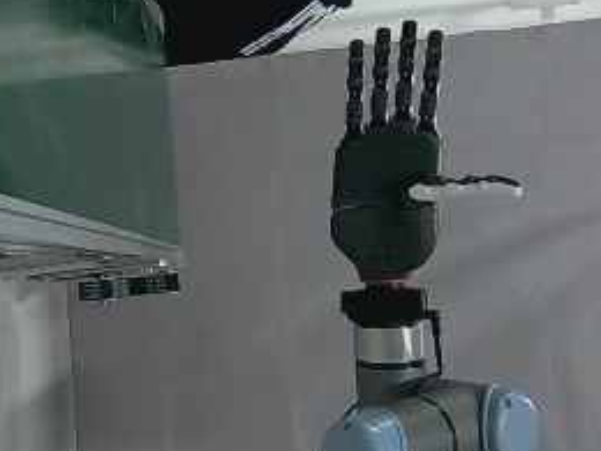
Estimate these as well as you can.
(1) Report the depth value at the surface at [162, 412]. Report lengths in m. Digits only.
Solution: 1.486
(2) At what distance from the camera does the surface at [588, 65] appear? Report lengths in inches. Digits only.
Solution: 59.1
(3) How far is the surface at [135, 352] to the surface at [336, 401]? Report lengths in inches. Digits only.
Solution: 11.1
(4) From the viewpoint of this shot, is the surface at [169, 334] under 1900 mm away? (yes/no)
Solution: Yes.
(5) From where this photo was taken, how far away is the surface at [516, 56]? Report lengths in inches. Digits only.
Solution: 59.2
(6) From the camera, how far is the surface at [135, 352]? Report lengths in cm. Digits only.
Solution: 148.7
